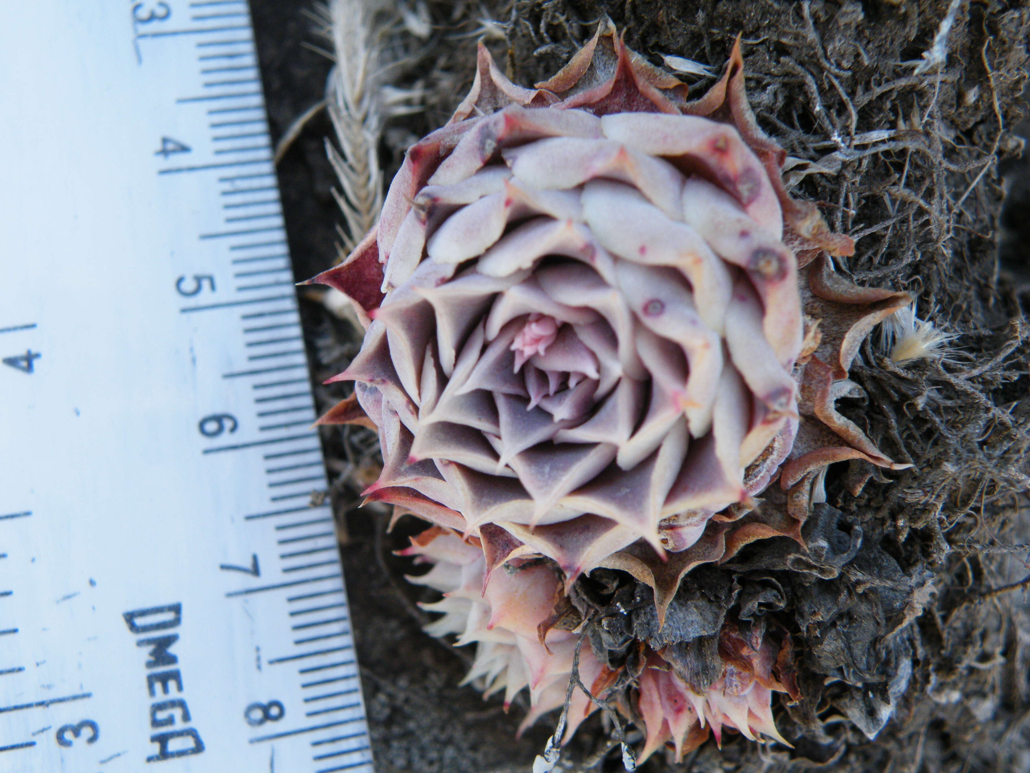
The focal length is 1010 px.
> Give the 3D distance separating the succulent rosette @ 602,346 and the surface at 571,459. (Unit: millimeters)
approx. 8 mm
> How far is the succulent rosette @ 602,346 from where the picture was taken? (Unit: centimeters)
approx. 7 cm
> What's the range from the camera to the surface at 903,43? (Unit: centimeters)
approx. 9 cm
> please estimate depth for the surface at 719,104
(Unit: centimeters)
approx. 8 cm
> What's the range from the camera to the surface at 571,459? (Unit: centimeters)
approx. 7 cm
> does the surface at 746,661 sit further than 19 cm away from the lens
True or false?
false
